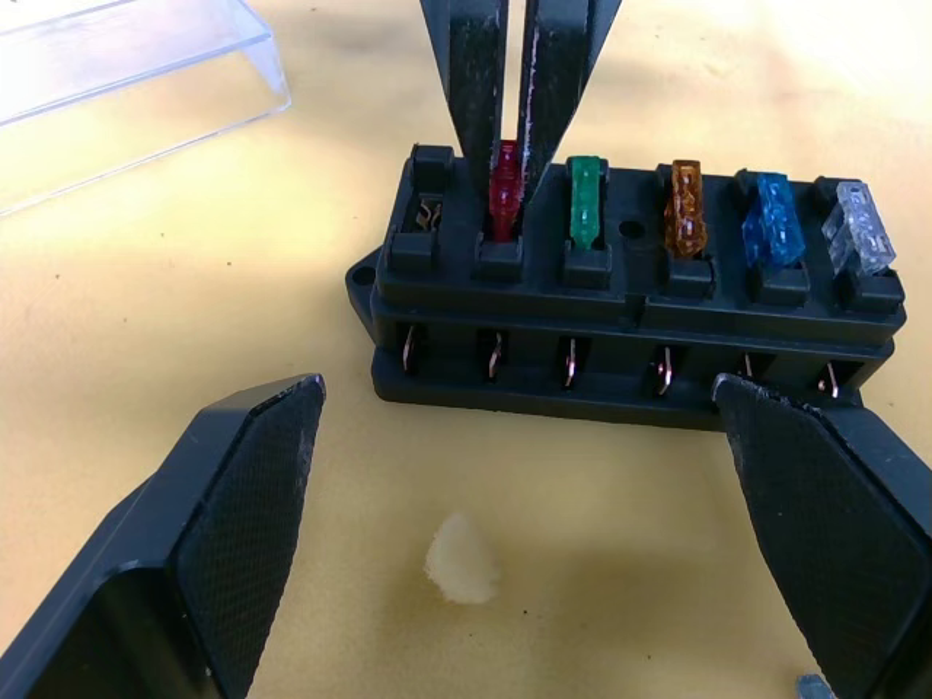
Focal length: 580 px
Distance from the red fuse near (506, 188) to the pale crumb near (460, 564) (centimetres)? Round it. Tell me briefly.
Looks like 7 centimeters.

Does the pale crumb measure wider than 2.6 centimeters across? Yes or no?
No.

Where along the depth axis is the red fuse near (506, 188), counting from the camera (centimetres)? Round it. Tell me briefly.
Around 10 centimeters.

